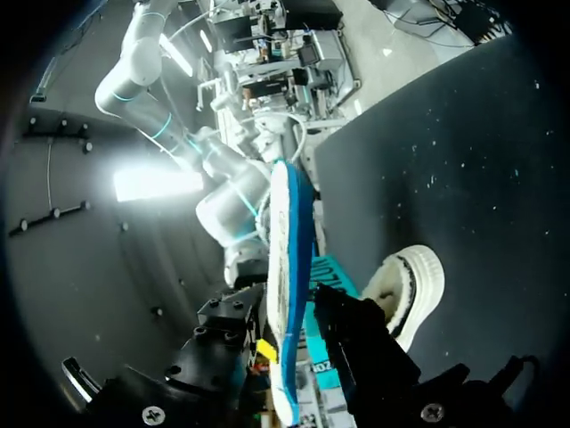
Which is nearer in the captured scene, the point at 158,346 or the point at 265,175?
the point at 265,175

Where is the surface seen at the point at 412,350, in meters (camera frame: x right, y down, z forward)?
(0.189, 0.202, 0.190)

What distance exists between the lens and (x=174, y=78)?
2.702m

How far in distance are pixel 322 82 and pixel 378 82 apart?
917 millimetres

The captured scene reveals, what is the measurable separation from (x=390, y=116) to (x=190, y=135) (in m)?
0.548

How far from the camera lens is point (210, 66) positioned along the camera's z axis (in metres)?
3.826

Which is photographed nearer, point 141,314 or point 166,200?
point 141,314

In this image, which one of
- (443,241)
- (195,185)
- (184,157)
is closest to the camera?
(443,241)

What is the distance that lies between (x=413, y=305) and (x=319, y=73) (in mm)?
2355

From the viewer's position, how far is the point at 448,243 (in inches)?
5.23

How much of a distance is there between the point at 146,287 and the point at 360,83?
3745 mm

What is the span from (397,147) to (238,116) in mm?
1339

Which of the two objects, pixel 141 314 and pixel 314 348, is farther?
pixel 141 314

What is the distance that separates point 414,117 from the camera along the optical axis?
0.459 ft

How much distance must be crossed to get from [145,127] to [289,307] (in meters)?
0.584

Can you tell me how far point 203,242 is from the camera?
4.311 m

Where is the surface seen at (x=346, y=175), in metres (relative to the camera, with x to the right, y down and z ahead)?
(0.122, -0.095, 0.386)

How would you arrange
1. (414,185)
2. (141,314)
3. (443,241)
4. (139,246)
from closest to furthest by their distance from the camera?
(443,241), (414,185), (141,314), (139,246)

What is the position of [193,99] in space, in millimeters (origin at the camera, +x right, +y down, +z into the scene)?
(-2521, -3128, 3712)

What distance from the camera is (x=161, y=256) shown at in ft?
8.906

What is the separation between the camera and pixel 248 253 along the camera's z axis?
0.315 meters

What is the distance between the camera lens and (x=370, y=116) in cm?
22.4

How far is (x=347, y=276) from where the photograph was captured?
0.522 m
